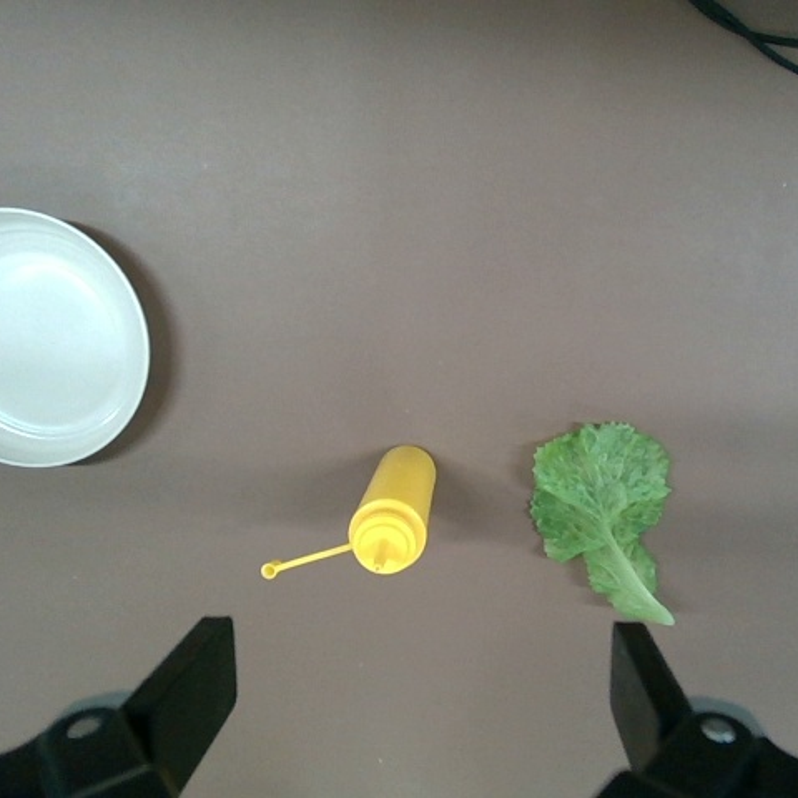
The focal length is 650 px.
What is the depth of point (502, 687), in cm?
55.8
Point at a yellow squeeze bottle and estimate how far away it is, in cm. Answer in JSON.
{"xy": [388, 527], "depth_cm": 37.5}
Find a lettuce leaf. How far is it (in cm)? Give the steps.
Position in the image: (602, 489)
Edges: (598, 424), (602, 594)
Span in the image = √((602 − 598)² + (594 − 424)²) = 170 px
Physical span ≈ 13.7 cm
Depth = focal length × physical span / span in the image = 650 × 13.7 / 170 = 52.4 cm
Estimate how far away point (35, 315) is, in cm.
50.8
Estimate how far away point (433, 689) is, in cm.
56.0
